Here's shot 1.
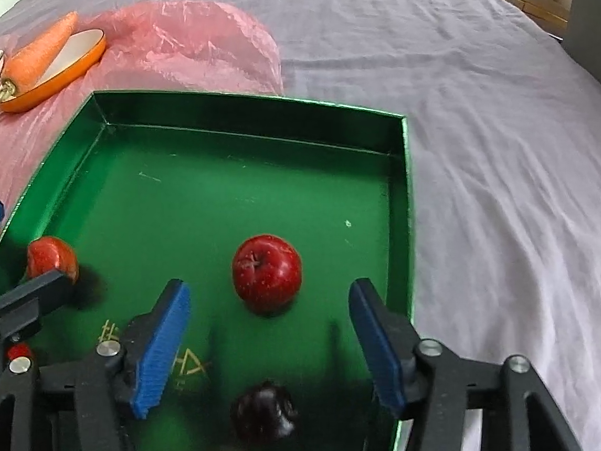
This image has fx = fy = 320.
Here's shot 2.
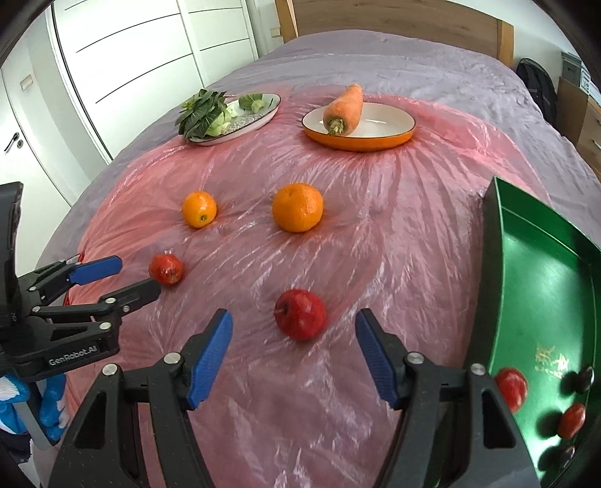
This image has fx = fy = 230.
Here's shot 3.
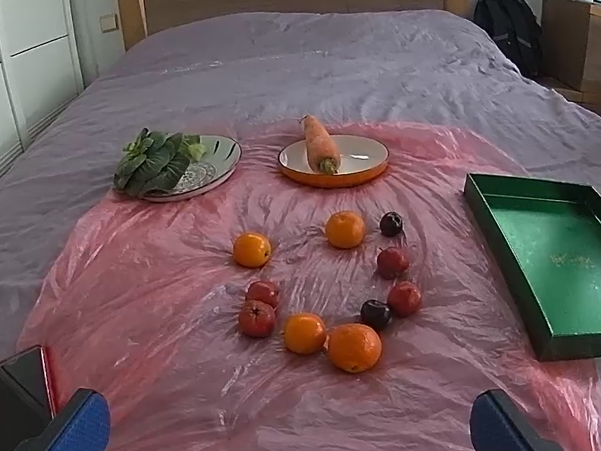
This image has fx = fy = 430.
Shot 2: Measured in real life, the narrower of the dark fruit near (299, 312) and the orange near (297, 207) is the dark fruit.
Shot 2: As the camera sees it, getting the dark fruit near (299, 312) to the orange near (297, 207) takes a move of 0.0 inches left, 2.9 inches up and 2.0 inches forward.
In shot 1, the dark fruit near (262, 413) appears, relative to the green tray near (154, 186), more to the right.
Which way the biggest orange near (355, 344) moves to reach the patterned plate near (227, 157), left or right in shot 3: left.
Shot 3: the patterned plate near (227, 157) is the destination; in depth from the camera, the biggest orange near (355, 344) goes farther
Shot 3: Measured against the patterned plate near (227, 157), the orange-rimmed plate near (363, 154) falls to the right in the image.
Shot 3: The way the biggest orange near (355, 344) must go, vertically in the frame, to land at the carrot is up.
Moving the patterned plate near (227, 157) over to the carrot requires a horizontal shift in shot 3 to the right.
